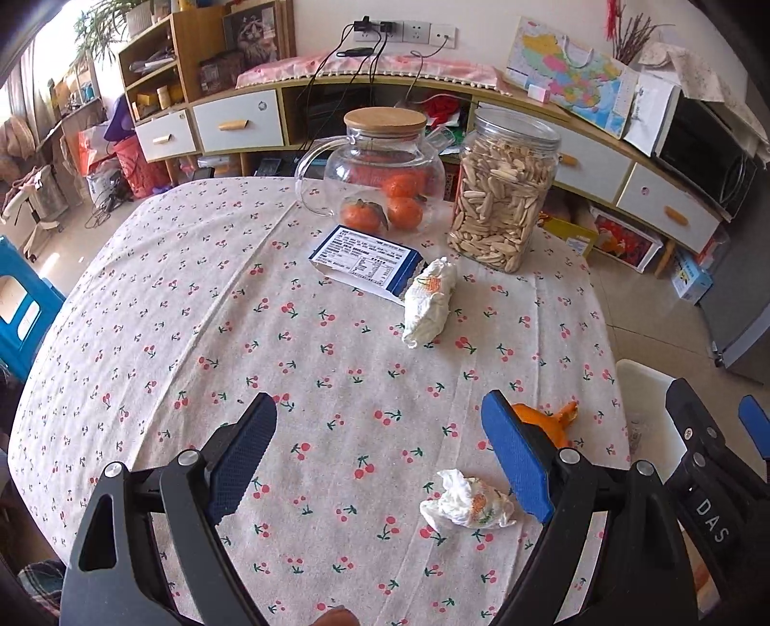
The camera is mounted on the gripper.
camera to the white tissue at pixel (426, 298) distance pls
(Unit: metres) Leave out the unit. 0.235
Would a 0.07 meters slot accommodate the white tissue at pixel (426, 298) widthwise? Yes.
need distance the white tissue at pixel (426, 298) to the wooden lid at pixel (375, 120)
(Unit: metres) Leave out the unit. 0.179
